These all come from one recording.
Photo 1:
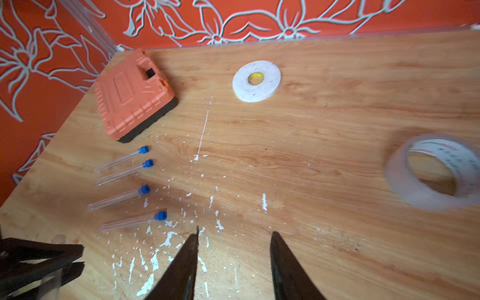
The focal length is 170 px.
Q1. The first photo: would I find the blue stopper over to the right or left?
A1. Left.

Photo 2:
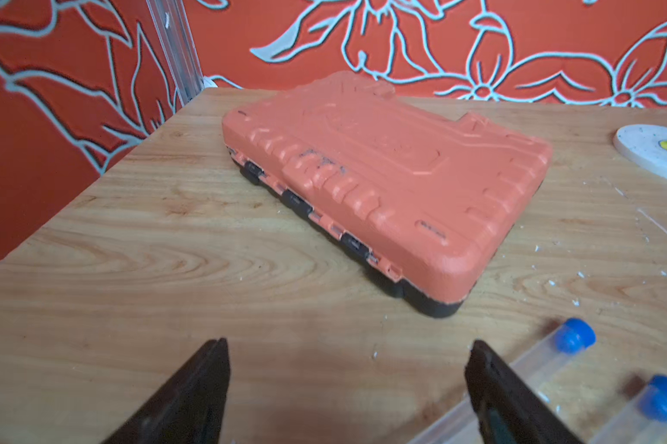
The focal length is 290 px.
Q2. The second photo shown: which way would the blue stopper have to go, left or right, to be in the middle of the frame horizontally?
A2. Left.

